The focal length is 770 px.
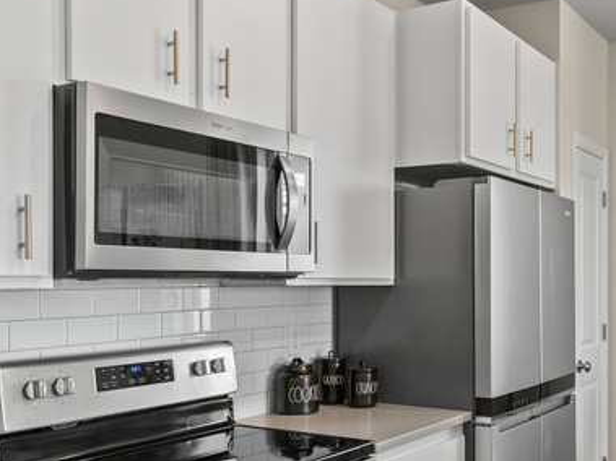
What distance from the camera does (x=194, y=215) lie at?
1.98 meters

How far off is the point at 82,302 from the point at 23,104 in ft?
1.98

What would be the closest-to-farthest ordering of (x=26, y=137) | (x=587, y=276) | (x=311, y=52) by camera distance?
(x=26, y=137), (x=311, y=52), (x=587, y=276)

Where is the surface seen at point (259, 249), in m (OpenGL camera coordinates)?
(-0.12, -0.06, -2.13)

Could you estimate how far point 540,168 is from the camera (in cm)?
326

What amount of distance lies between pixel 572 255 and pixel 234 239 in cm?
181

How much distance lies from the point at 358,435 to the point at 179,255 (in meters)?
0.74

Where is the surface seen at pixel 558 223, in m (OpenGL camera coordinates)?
(1.06, 0.03, -3.12)

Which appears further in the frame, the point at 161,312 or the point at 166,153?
the point at 161,312

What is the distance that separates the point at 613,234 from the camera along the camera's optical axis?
3.97 m

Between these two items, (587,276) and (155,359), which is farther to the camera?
(587,276)

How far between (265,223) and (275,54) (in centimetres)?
51

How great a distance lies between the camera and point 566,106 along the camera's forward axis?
353 centimetres

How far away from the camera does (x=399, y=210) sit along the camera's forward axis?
113 inches

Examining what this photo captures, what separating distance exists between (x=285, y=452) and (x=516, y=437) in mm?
1049

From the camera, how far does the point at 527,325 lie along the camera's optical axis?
110 inches

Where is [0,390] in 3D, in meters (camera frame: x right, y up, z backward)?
(-0.68, -0.37, -1.91)

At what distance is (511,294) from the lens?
8.90 feet

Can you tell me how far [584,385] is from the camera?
364 cm

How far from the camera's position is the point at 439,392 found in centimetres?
267

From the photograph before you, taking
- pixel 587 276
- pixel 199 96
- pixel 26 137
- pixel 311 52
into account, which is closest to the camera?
pixel 26 137

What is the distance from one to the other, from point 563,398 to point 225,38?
78.5 inches

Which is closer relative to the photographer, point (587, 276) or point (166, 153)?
point (166, 153)
